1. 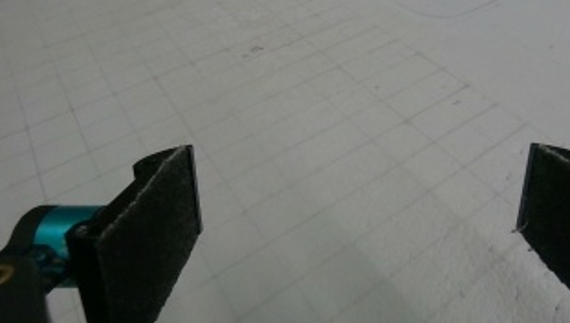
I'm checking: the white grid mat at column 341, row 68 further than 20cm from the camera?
yes
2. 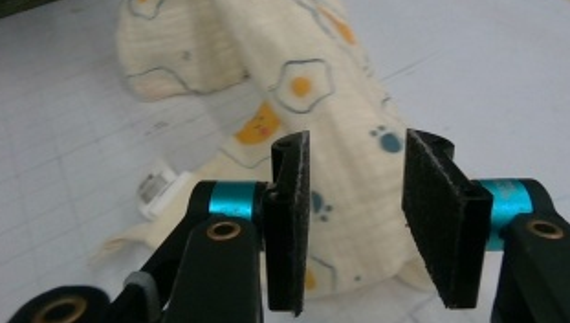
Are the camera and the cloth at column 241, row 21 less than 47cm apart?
yes
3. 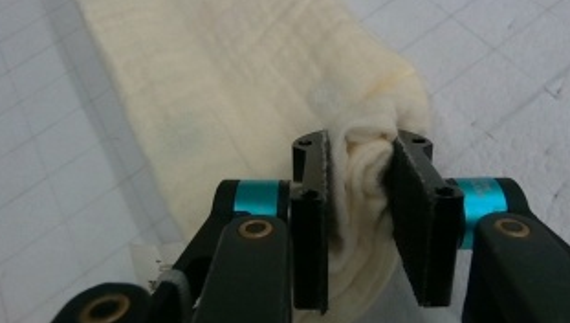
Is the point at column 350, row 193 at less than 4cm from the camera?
no
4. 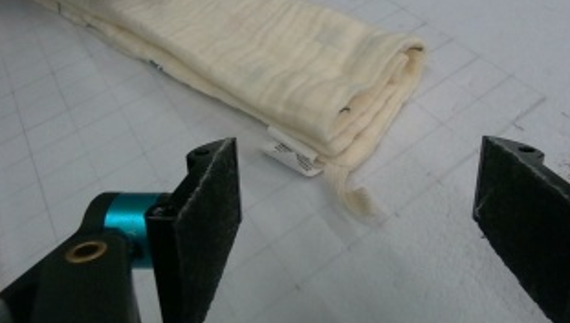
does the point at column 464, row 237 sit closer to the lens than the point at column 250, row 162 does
yes
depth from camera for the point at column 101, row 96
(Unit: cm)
Looking through the camera, the point at column 101, row 96 is about 22.8cm away.
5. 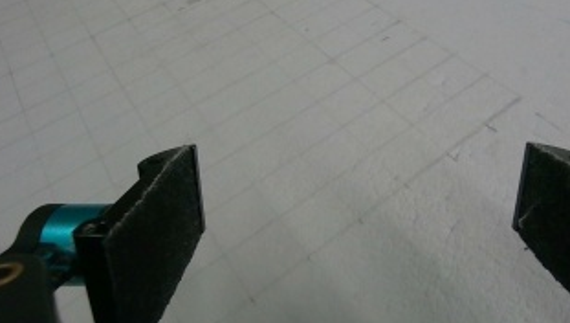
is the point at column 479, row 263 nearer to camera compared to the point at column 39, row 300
no
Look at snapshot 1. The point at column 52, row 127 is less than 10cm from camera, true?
no
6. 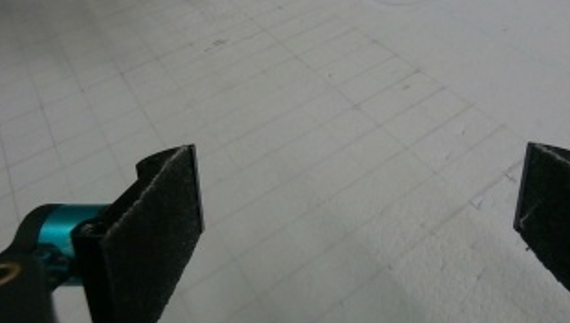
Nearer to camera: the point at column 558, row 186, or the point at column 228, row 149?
Of the two, the point at column 558, row 186 and the point at column 228, row 149, the one nearest the camera is the point at column 558, row 186.
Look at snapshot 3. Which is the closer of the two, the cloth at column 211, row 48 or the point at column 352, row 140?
Of the cloth at column 211, row 48 and the point at column 352, row 140, the lower depth value goes to the point at column 352, row 140.
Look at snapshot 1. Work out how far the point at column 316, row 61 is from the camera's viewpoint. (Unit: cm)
The distance between the lens and the point at column 316, row 61 is 24.2cm.
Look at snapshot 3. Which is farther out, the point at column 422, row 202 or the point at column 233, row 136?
As for the point at column 422, row 202 and the point at column 233, row 136, the farther away is the point at column 233, row 136.
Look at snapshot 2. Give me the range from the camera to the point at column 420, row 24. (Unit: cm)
The camera's distance to the point at column 420, row 24 comes out to 31.1cm.
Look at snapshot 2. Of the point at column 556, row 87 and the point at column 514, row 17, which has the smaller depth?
Between the point at column 556, row 87 and the point at column 514, row 17, the one more in the foreground is the point at column 556, row 87.
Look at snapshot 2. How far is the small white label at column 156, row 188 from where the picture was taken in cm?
Relative to the camera, the small white label at column 156, row 188 sits at a depth of 23.8cm.
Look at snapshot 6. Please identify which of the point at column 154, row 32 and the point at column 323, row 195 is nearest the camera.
Looking at the point at column 154, row 32 and the point at column 323, row 195, what sits nearer the lens is the point at column 323, row 195.
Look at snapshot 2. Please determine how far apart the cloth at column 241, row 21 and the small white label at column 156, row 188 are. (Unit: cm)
The cloth at column 241, row 21 and the small white label at column 156, row 188 sit about 10.7cm from each other.
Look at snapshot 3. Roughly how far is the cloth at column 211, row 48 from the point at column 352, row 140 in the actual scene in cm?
The Euclidean distance from the cloth at column 211, row 48 to the point at column 352, row 140 measures 7.0cm.
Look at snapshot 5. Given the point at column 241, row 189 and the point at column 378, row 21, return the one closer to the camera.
Of the point at column 241, row 189 and the point at column 378, row 21, the one in front from the camera's view is the point at column 241, row 189.
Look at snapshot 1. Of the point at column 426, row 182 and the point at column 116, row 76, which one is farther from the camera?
Of the two, the point at column 116, row 76 and the point at column 426, row 182, the farther is the point at column 116, row 76.
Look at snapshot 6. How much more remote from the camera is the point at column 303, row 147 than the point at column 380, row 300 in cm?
Compared with the point at column 380, row 300, the point at column 303, row 147 is farther from the lens by 5.3cm.
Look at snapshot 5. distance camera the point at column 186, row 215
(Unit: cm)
Relative to the camera, the point at column 186, row 215 sits at a depth of 9.7cm.
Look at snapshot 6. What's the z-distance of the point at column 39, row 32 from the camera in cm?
The camera's distance to the point at column 39, row 32 comes out to 30.5cm.
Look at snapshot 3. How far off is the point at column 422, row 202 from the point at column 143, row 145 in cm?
The direct distance between the point at column 143, row 145 and the point at column 422, row 202 works out to 9.0cm.
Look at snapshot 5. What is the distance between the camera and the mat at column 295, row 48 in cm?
The camera is separated from the mat at column 295, row 48 by 21.2cm.
